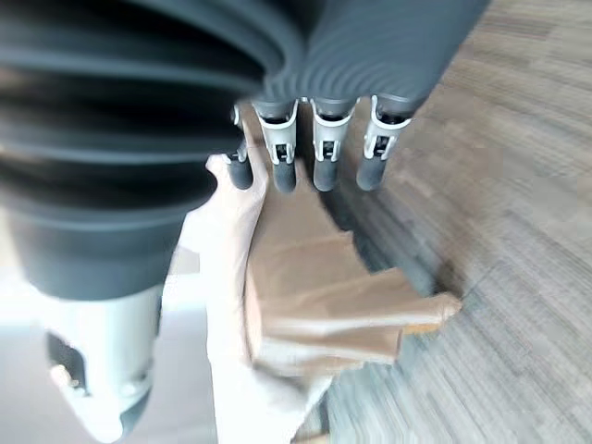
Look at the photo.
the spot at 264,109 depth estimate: 0.12m.
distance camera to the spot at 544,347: 0.59m.
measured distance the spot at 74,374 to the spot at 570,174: 0.78m.
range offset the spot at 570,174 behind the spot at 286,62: 0.48m.
